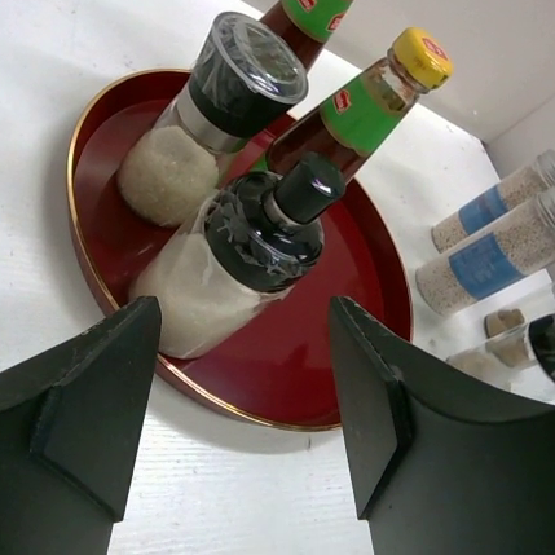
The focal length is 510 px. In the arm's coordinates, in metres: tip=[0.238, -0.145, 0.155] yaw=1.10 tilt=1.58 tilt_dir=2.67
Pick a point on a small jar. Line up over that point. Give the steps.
Small jar: at (536, 234)
Going straight down, the gripper lands at: (68, 445)
Offset right in the picture ~ 0.309 m
Offset up in the picture ~ 0.200 m
Picture right, in the arm's axes = (cos(yaw), sin(yaw)) = (cos(1.10), sin(1.10)) = (0.454, 0.891)
Picture up, in the arm's axes = (-sin(yaw), cos(yaw)) = (-0.891, 0.454)
Move = offset right * picture right + offset up * picture up = 0.309 * (0.454, 0.891) + 0.200 * (-0.891, 0.454) = (-0.038, 0.366) m
Target = tip + move = (0.238, -0.145) + (-0.038, 0.366) = (0.200, 0.221) m
Length of the move = sqrt((-0.038)**2 + 0.366**2) = 0.368 m
Lined up before the move (within 0.02 m)? 0.368 >= 0.02, so no
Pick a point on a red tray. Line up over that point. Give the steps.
Red tray: at (265, 377)
Going straight down, the gripper lands at: (68, 445)
Offset right in the picture ~ 0.113 m
Offset up in the picture ~ 0.065 m
Picture right, in the arm's axes = (cos(yaw), sin(yaw)) = (cos(1.10), sin(1.10)) = (0.454, 0.891)
Picture up, in the arm's axes = (-sin(yaw), cos(yaw)) = (-0.891, 0.454)
Move = offset right * picture right + offset up * picture up = 0.113 * (0.454, 0.891) + 0.065 * (-0.891, 0.454) = (-0.007, 0.130) m
Target = tip + move = (0.238, -0.145) + (-0.007, 0.130) = (0.231, -0.015) m
Length of the move = sqrt((-0.007)**2 + 0.130**2) = 0.130 m
Lined up before the move (within 0.02 m)? 0.130 >= 0.02, so no
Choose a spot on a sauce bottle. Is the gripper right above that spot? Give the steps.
Sauce bottle: at (352, 122)
Going straight down, the gripper lands at: (68, 445)
Offset right in the picture ~ 0.067 m
Offset up in the picture ~ 0.143 m
Picture right, in the arm's axes = (cos(yaw), sin(yaw)) = (cos(1.10), sin(1.10)) = (0.454, 0.891)
Picture up, in the arm's axes = (-sin(yaw), cos(yaw)) = (-0.891, 0.454)
Move = offset right * picture right + offset up * picture up = 0.067 * (0.454, 0.891) + 0.143 * (-0.891, 0.454) = (-0.097, 0.125) m
Target = tip + move = (0.238, -0.145) + (-0.097, 0.125) = (0.141, -0.020) m
Length of the move = sqrt((-0.097)**2 + 0.125**2) = 0.158 m
Lined up (within 0.02 m)? 0.158 >= 0.02, so no
